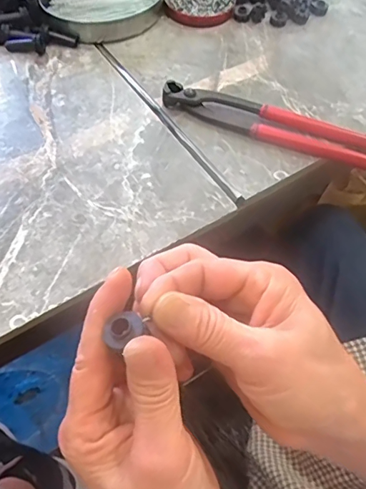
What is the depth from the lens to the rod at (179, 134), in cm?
43.8
